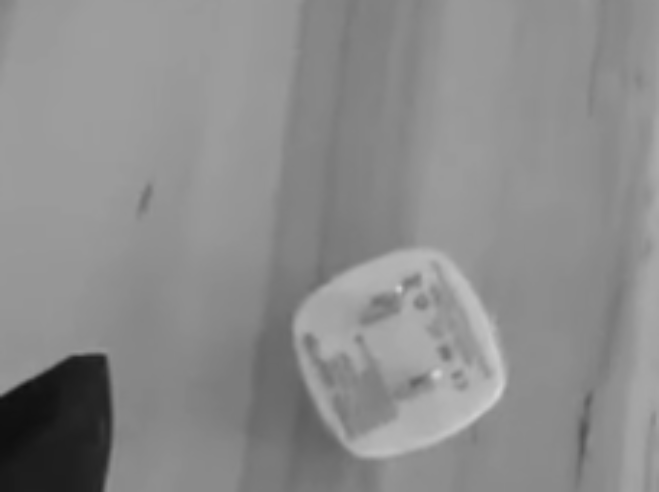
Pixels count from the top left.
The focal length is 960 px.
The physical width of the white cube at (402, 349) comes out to 1.2 in.
